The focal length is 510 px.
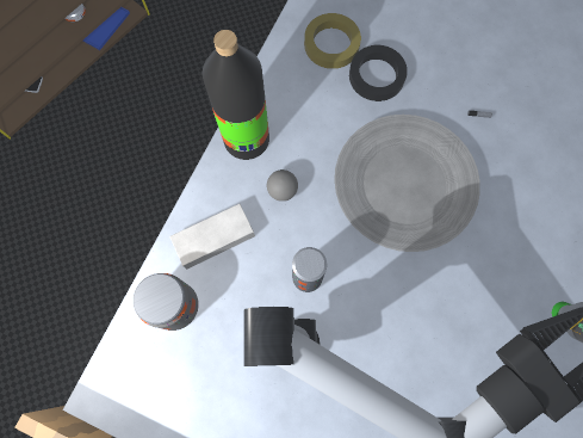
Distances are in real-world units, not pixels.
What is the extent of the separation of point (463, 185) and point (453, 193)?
2.3 centimetres

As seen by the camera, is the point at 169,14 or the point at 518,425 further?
the point at 169,14

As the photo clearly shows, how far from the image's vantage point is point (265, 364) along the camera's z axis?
0.54 metres

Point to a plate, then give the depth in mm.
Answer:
(407, 183), 939 mm

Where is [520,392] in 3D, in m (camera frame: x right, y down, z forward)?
(0.268, 0.203, 0.595)

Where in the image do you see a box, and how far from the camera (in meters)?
(212,236), 0.880 meters

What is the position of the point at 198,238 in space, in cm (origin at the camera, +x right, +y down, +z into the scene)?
(-16.0, 3.3, 88.0)

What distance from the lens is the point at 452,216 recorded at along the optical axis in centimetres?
91.2

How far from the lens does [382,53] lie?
0.99m

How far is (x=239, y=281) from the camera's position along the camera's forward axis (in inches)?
35.29

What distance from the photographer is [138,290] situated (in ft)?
2.56

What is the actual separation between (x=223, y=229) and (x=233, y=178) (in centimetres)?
11.4

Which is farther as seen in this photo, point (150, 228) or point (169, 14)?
point (169, 14)

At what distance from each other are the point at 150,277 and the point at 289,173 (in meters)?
0.29

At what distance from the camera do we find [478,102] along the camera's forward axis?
3.238ft

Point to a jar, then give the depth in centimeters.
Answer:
(165, 302), 77.5 centimeters

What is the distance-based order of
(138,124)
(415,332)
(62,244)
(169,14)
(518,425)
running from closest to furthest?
(518,425) → (415,332) → (62,244) → (138,124) → (169,14)

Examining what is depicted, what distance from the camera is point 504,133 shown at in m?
0.97

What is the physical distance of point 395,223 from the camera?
3.009 feet

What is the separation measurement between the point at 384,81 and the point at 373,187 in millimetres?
225
